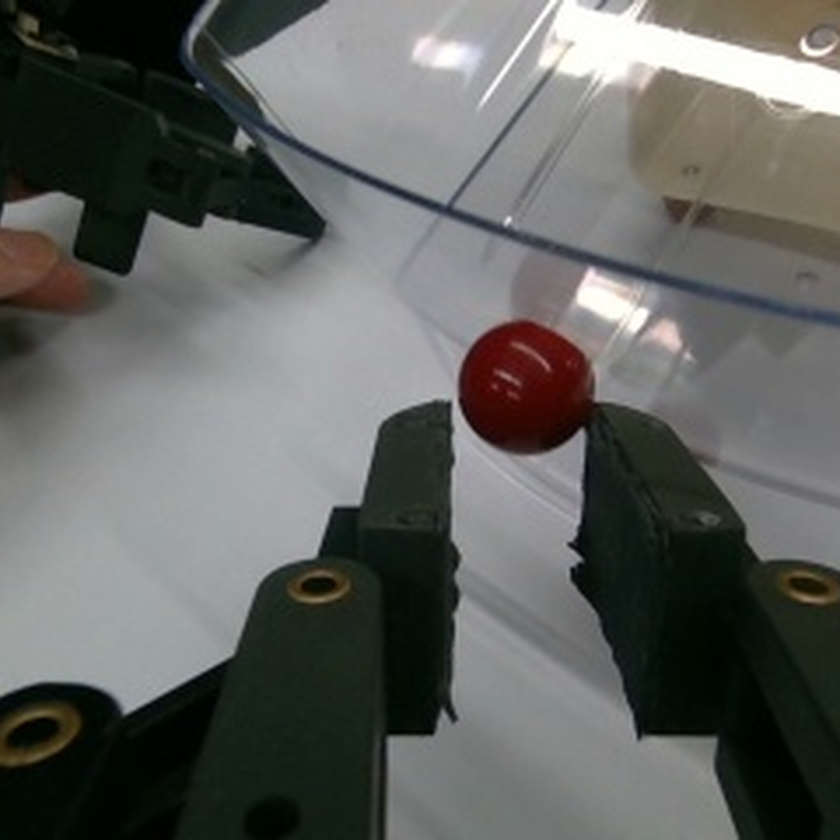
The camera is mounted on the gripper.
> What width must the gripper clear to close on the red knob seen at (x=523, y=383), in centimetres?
1.9
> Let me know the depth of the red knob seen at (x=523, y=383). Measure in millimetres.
101
